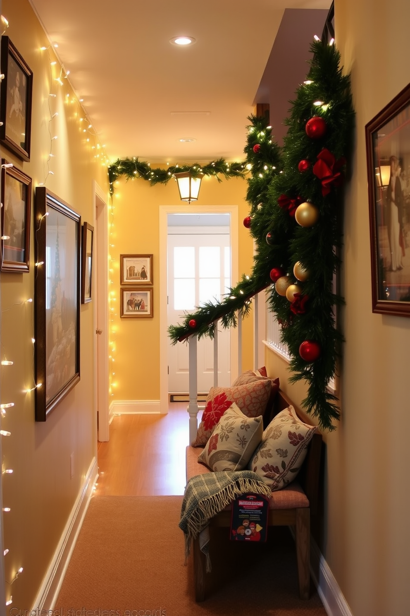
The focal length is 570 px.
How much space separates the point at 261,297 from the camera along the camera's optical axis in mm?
4031

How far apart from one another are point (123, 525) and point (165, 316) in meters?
3.02

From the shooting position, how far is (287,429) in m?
2.48

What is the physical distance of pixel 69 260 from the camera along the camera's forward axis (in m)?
3.09

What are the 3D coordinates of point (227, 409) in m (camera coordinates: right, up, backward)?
(0.12, -0.55, -3.08)

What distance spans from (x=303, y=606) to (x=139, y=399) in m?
3.93

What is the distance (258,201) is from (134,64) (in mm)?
1048

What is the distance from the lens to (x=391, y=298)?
152cm

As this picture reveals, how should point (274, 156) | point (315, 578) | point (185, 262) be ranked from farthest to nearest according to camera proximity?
point (185, 262) → point (274, 156) → point (315, 578)

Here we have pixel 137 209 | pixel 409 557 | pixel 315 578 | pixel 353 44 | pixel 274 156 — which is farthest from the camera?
pixel 137 209

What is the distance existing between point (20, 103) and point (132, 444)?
3.54m

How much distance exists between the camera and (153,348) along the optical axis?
20.1 feet

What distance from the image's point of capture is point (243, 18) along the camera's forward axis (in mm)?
2656

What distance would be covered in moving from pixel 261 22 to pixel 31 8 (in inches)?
41.6

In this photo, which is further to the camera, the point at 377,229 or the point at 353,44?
the point at 353,44

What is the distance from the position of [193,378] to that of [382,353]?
1820mm

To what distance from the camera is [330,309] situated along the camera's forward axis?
2121 millimetres

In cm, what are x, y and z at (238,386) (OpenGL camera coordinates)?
(20, -46, -335)

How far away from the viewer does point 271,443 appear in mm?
2527

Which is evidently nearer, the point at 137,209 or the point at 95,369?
the point at 95,369

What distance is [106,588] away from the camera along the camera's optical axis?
2600 mm

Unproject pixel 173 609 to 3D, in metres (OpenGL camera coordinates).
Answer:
(-0.14, -1.29, -2.43)

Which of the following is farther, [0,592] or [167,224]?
[167,224]
